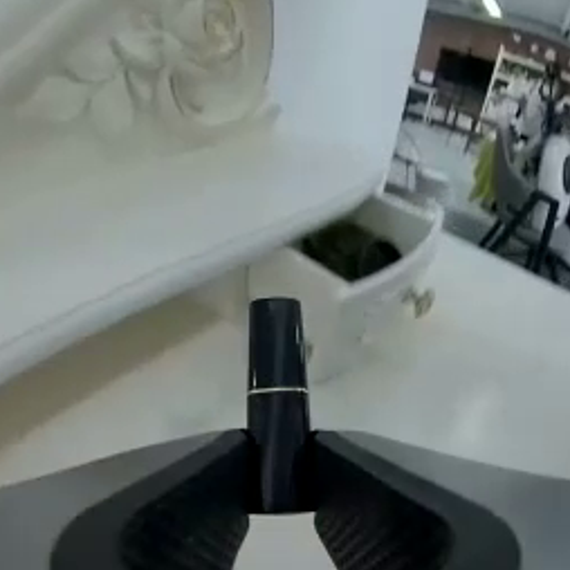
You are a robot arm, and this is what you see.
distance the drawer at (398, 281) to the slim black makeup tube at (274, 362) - 5 inches
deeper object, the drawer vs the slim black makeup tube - the drawer
